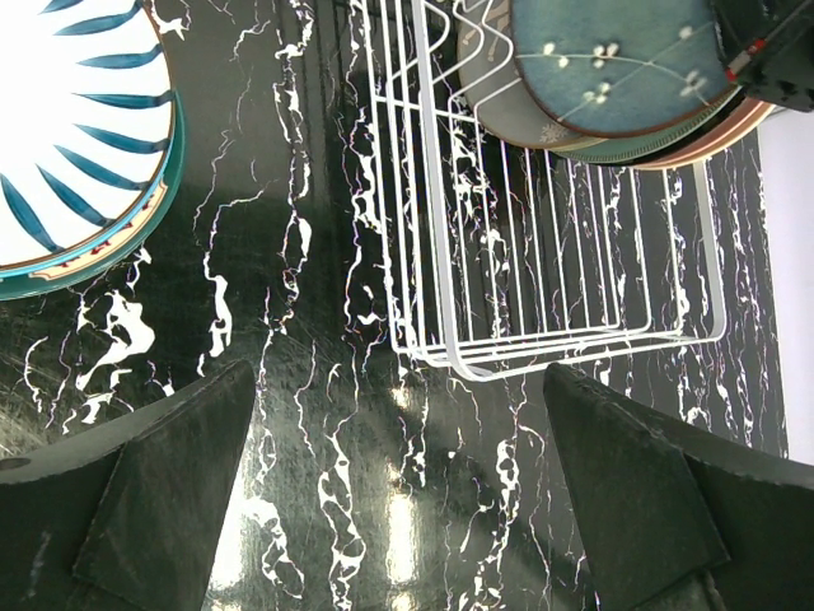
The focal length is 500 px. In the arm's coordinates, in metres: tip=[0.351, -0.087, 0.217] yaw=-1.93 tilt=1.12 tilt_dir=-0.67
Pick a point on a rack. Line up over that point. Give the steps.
Rack: pixel (529, 260)
Where the gripper would land: (234, 381)
Error right in the image ≈ 0.268 m
Error up in the image ≈ 0.121 m
Image right, in the arm's axes = (cos(yaw), sin(yaw)) = (cos(-1.93), sin(-1.93)) = (-0.352, -0.936)
Image up, in the arm's axes = (-sin(yaw), cos(yaw)) = (0.936, -0.352)
Move = error right × image right + error up × image up = 0.268 × (-0.352, -0.936) + 0.121 × (0.936, -0.352) = (0.019, -0.293) m
Goal = tip + move = (0.351, -0.087) + (0.019, -0.293) = (0.370, -0.380) m
Length of the move = √(0.019² + (-0.293)²) = 0.294 m
Lined up before the move (within 0.02 m)? 0.294 ≥ 0.02, so no
